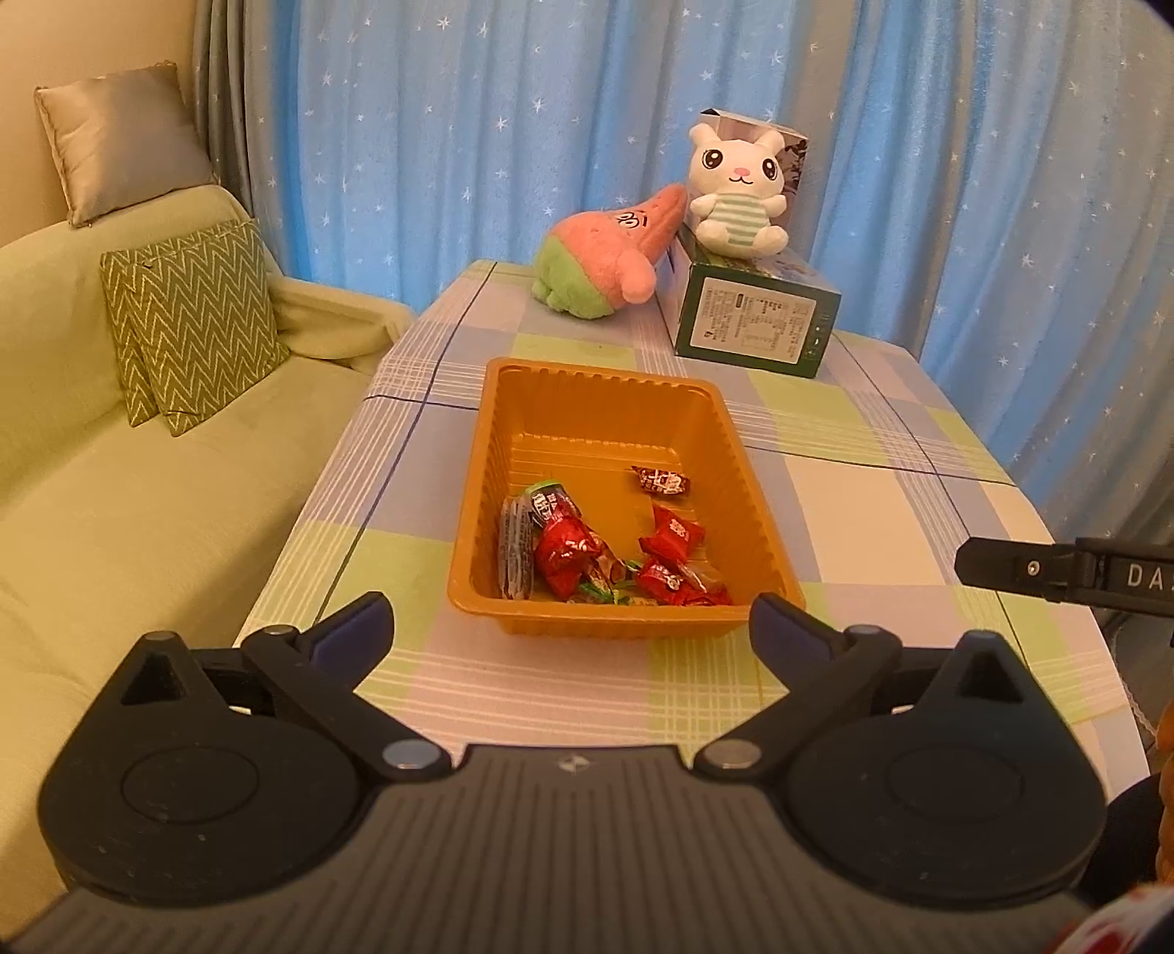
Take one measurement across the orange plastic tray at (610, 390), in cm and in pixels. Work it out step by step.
True span ~ 21.5 cm
Opposite edges: (463, 490), (776, 525)
Span in the image = sqrt((776 - 463)**2 + (525 - 490)**2) = 315 px
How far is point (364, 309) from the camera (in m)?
1.112
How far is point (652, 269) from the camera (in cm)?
66.5
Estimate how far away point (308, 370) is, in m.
1.151
